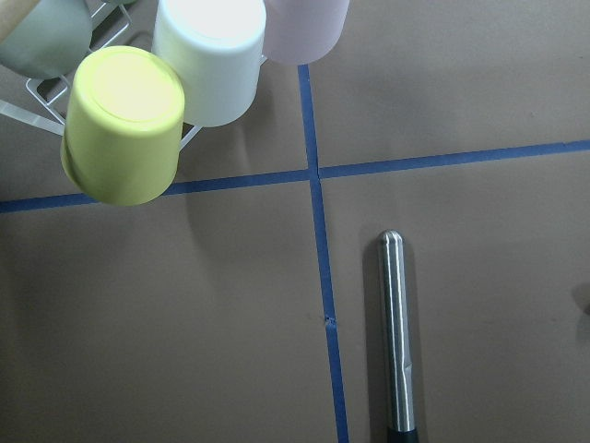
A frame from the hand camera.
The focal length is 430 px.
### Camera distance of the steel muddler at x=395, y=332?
370 mm

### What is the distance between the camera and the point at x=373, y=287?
387 mm

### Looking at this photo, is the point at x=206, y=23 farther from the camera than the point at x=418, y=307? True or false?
false

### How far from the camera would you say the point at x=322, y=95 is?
383 mm

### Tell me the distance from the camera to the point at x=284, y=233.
383 mm

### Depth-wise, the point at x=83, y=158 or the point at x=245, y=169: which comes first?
the point at x=83, y=158

